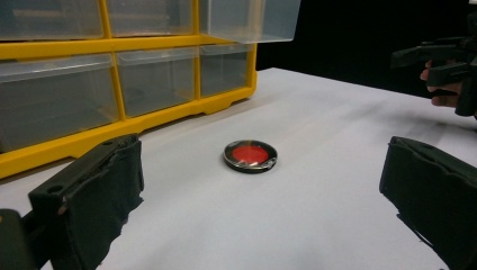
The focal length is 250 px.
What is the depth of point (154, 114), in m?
0.326
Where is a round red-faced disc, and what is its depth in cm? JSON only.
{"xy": [249, 154], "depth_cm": 27.8}
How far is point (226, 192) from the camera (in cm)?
23.0
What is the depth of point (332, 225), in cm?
20.1
